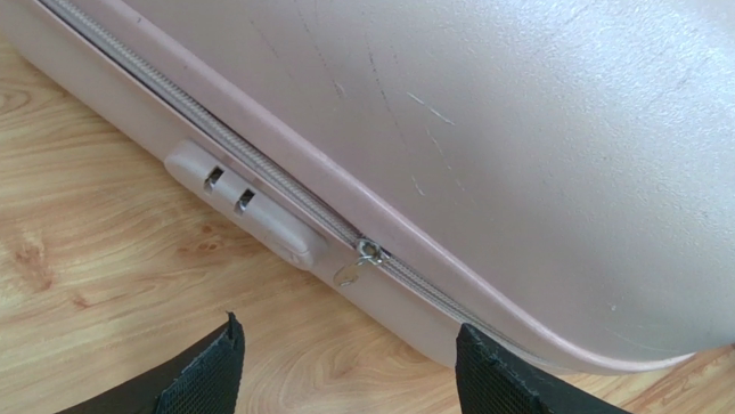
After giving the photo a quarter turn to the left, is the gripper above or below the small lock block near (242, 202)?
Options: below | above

above

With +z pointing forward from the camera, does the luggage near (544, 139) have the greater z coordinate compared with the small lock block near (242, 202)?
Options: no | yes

no

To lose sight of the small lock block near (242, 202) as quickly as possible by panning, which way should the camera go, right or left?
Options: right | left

right

